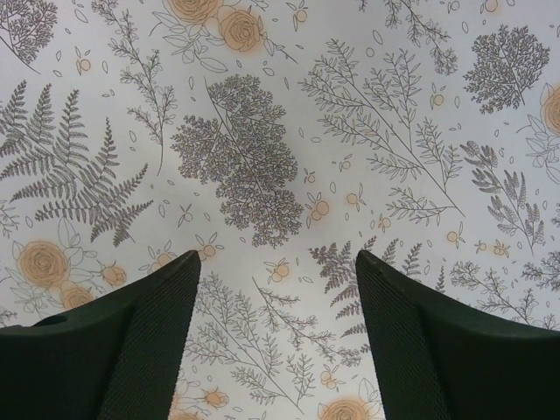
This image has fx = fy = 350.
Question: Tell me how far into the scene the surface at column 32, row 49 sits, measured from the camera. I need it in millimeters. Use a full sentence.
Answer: The camera is separated from the surface at column 32, row 49 by 242 mm.

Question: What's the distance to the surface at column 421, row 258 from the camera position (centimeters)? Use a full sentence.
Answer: From the lens, the surface at column 421, row 258 is about 27.9 cm away.

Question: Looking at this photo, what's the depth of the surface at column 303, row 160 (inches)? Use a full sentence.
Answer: From the lens, the surface at column 303, row 160 is about 10.3 in away.

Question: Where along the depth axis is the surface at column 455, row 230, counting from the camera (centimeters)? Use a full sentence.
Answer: The z-distance from the camera to the surface at column 455, row 230 is 27.4 cm.

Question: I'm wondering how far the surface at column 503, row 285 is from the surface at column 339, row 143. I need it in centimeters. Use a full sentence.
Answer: The straight-line distance between the surface at column 339, row 143 and the surface at column 503, row 285 is 18.3 cm.

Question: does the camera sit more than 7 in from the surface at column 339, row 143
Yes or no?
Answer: yes

